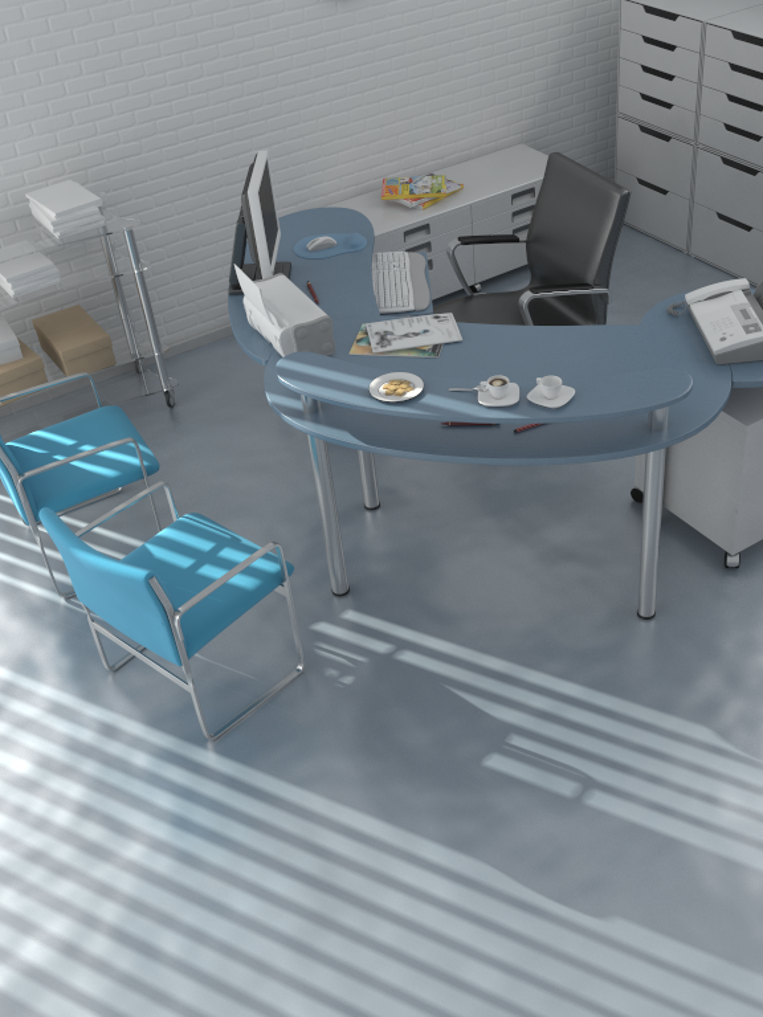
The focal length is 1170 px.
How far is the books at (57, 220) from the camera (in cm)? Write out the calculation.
Opposite edges: (30, 211), (101, 219)
Actual size ≈ 28.1 cm
Size in the image = √((101 − 30)² + (219 − 211)²) = 71 px
Distance = focal length × actual size ÷ size in the image = 1170 × 28.1 ÷ 71 = 463.1 cm
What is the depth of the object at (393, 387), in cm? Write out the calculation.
Opposite edges: (369, 387), (423, 387)
Actual size ≈ 15.9 cm
Size in the image = 423 − 369 = 54 px
Distance = focal length × actual size ÷ size in the image = 1170 × 15.9 ÷ 54 = 344.5 cm
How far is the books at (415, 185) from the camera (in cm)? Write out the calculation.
Opposite edges: (381, 189), (447, 184)
Actual size ≈ 31.0 cm
Size in the image = √((447 − 381)² + (189 − 184)²) = 66 px
Distance = focal length × actual size ÷ size in the image = 1170 × 31.0 ÷ 66 = 549.5 cm
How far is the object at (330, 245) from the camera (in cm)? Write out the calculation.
Opposite edges: (293, 249), (368, 242)
Actual size ≈ 29.0 cm
Size in the image = √((368 − 293)² + (249 − 242)²) = 75 px
Distance = focal length × actual size ÷ size in the image = 1170 × 29.0 ÷ 75 = 452.4 cm
